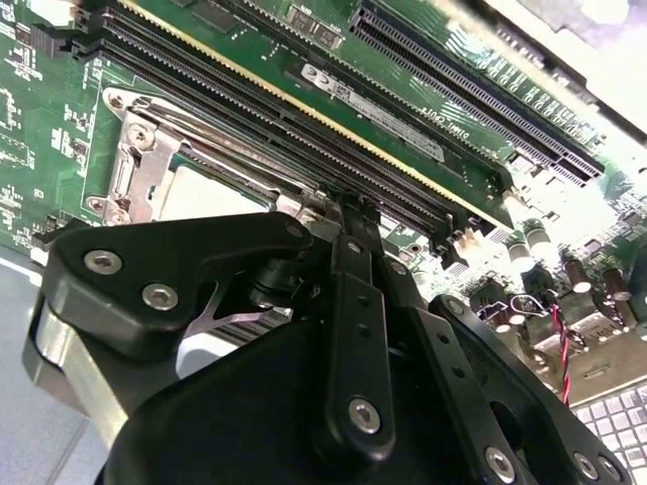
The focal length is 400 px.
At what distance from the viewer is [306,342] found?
83mm

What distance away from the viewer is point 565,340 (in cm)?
14.8

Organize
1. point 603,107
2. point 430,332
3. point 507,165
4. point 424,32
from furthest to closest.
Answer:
point 507,165 > point 424,32 > point 430,332 > point 603,107

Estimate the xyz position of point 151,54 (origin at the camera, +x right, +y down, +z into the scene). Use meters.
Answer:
(-0.054, -0.059, 0.124)

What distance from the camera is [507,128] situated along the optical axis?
0.12m

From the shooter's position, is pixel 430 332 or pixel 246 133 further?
pixel 246 133

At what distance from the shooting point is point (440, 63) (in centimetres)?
10.8

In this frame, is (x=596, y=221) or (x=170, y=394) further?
(x=596, y=221)

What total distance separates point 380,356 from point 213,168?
0.336ft

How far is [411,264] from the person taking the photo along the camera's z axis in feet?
0.57

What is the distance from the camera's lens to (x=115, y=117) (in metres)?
0.15

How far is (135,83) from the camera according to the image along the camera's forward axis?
0.14 m

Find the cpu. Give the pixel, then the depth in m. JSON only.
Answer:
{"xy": [203, 193], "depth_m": 0.153}

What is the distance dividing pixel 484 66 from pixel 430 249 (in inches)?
2.71

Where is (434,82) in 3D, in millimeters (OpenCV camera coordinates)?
(31, -44, 111)

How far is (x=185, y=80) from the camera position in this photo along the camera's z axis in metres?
0.13

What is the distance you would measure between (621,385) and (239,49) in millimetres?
175

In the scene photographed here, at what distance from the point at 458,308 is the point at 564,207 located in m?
0.06
